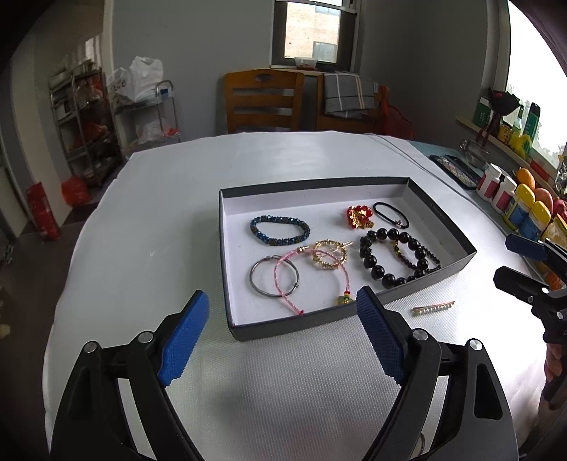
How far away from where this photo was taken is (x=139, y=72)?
23.44 inches

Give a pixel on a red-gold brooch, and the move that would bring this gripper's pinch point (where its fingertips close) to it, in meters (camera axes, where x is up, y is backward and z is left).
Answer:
[360,216], offset (0.058, -0.134, -0.097)

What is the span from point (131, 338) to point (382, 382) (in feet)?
0.750

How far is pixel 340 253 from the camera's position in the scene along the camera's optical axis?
0.236 m

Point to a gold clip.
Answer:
(329, 254)

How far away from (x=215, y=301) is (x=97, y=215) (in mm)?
281

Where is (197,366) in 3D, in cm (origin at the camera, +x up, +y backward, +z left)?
(-10.9, -14.6, 7.1)

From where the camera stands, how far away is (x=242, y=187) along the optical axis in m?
0.253

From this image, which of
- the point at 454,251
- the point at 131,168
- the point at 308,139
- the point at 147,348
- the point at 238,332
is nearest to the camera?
the point at 147,348

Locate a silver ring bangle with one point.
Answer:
(273, 277)

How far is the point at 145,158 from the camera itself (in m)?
0.411

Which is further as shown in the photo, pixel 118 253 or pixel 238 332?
pixel 118 253

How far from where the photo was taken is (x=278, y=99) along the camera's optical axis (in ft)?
3.211

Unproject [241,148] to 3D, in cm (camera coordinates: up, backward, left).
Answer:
(18.3, -43.3, 8.8)

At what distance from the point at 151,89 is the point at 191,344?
1.090m

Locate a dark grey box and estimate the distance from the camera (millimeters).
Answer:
(439,216), 253 millimeters

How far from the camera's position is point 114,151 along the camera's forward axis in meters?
1.830

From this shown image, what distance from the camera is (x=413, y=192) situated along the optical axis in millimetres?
301

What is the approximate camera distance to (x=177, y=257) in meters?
0.225

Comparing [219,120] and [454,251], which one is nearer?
[454,251]

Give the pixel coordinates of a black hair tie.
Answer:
(391, 214)

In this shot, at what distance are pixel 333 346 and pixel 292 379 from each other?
4.5cm

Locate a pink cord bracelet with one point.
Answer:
[312,275]
